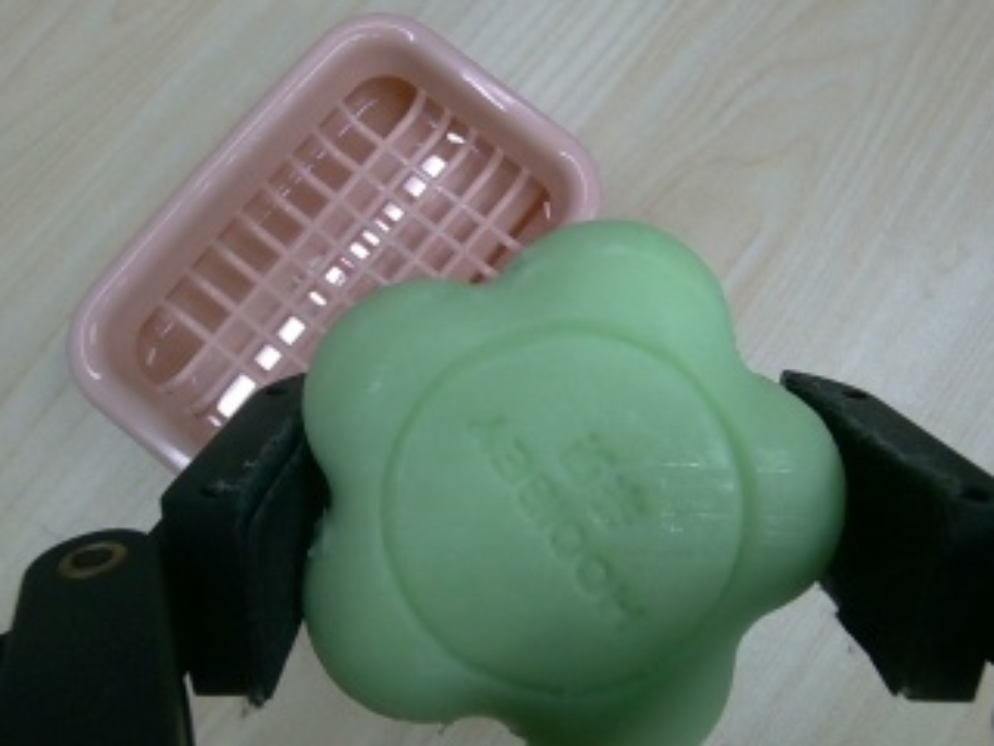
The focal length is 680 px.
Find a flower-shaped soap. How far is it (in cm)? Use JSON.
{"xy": [560, 492], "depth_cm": 7.1}
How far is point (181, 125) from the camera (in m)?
0.197
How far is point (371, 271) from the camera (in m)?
0.182
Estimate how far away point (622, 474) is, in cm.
7.0
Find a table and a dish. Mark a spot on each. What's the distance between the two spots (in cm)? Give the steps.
Table: at (927, 188), depth ≈ 20.4 cm
Dish: at (187, 306), depth ≈ 17.4 cm
Gap in the image plane ≈ 21.5 cm
Depth gap = 20.4 − 17.4 = 3.0 cm
Straight-line distance = √(gap in the image plane² + depth gap²) = √(21.5² + 3.0²) = 21.7 cm
